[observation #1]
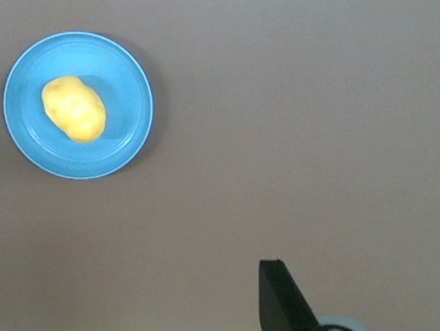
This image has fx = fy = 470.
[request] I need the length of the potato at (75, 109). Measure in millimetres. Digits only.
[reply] 91
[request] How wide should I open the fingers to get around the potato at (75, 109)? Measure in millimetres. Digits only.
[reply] 65
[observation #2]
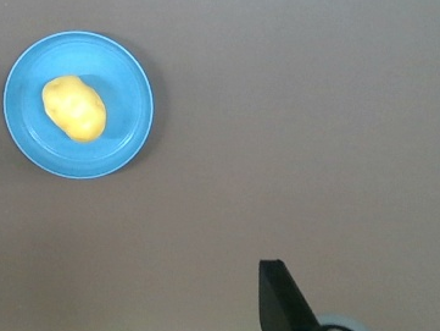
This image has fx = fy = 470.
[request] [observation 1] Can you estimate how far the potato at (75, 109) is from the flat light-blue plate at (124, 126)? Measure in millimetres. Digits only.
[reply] 83
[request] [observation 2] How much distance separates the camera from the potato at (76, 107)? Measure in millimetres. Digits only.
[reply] 575
